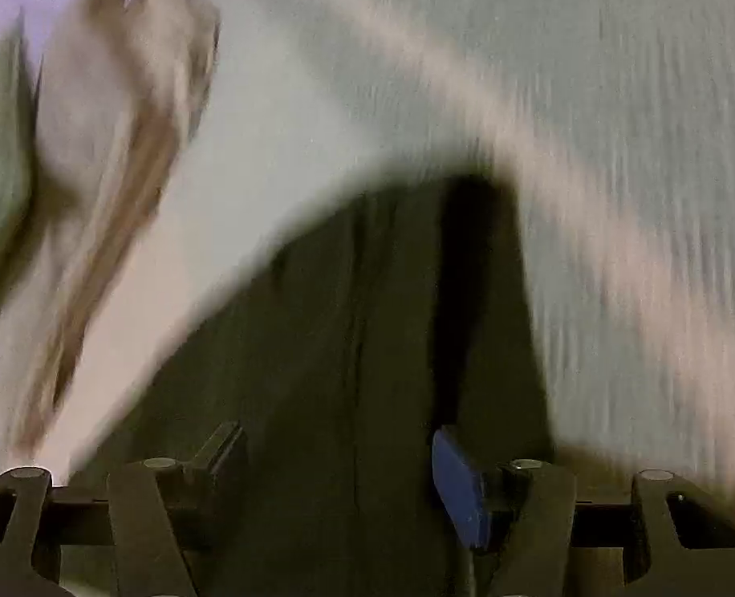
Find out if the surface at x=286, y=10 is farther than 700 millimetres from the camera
Nope

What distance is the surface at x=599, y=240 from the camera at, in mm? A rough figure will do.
170 millimetres

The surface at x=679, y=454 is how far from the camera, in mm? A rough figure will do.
134 millimetres

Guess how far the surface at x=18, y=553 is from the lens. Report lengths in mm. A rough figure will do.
62 millimetres

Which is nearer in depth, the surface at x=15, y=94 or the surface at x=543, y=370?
The surface at x=543, y=370

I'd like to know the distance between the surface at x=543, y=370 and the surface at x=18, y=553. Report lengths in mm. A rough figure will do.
144 millimetres

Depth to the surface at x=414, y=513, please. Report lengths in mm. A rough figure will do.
165 millimetres

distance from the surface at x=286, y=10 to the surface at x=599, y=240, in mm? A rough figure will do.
357 millimetres

